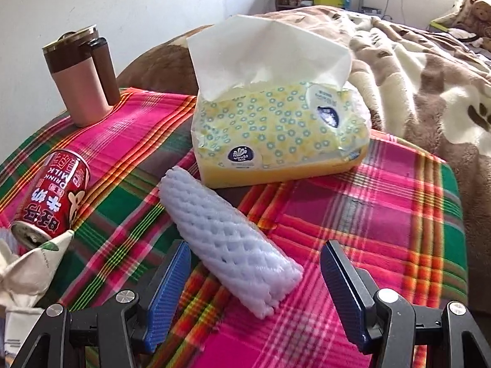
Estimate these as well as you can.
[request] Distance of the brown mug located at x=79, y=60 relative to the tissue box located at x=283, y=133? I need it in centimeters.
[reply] Approximately 28.3 cm.
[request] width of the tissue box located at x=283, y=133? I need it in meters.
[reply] Approximately 0.076 m.
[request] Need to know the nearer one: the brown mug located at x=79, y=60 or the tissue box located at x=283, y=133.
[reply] The tissue box.
